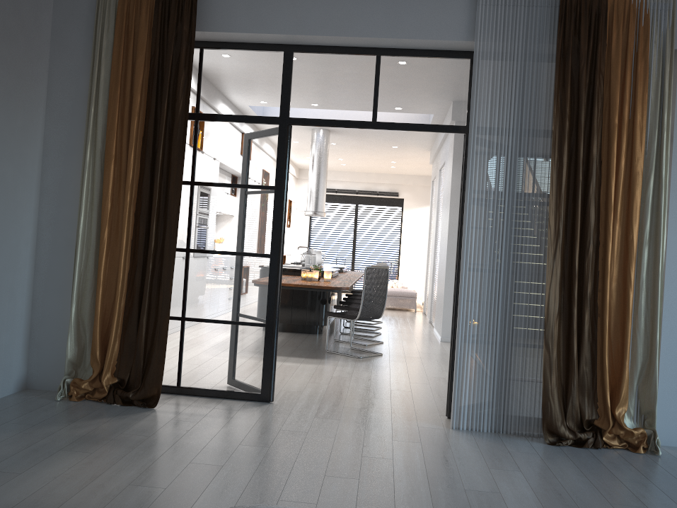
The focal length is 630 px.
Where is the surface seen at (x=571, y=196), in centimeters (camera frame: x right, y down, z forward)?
(157, -39, 423)

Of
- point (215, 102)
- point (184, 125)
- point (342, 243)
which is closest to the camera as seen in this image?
point (184, 125)

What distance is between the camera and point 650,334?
4.22m

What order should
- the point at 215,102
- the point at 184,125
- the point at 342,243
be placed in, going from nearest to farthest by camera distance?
the point at 184,125, the point at 215,102, the point at 342,243

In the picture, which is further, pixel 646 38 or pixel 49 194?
pixel 49 194

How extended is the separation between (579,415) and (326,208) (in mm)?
13832

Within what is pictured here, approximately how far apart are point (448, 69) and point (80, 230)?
9.60ft

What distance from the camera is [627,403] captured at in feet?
13.7

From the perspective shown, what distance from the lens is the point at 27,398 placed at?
14.3ft

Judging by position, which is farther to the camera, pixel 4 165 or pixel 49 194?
pixel 49 194

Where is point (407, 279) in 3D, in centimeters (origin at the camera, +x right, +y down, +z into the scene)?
(187, 70, 1713)

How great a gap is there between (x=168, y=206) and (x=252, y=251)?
717mm

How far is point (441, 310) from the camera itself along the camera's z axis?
8.95 meters

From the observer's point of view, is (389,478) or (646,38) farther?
(646,38)

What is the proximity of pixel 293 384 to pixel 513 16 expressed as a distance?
133 inches

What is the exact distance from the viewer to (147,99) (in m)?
4.51

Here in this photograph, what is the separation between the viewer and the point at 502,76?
4.33 metres

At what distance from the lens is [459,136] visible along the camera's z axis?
874cm

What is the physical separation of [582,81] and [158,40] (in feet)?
9.71

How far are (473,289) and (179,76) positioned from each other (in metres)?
2.55

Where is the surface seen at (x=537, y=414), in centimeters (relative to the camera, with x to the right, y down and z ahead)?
(136, 109, 431)

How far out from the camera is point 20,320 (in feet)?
14.8

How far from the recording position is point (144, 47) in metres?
4.49
